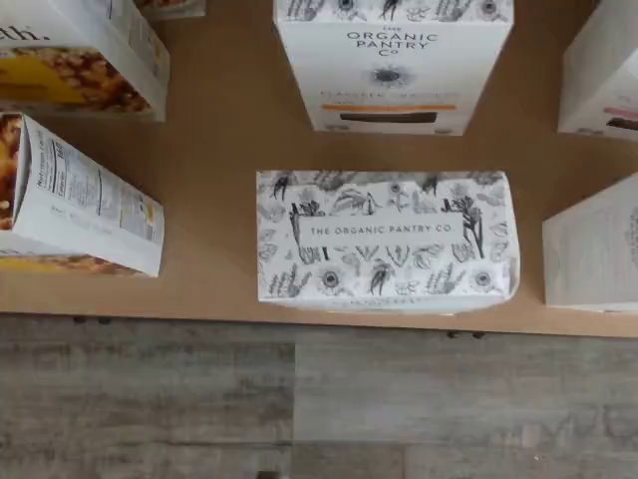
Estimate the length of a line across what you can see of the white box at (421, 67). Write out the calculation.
Actual size ≈ 11.7 cm
Endpoints: (293, 67), (491, 67)
Size in the image = 491 - 293 = 198 px
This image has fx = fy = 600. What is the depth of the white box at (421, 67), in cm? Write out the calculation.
Depth = focal length · actual size / size in the image = 600 · 11.7 / 198 = 35.5 cm
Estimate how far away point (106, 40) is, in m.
0.382
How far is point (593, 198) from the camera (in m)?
0.358
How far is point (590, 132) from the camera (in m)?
0.460
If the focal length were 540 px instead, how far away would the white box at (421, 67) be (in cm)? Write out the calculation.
Depth = focal length · actual size / size in the image = 540 · 11.7 / 198 = 31.9 cm
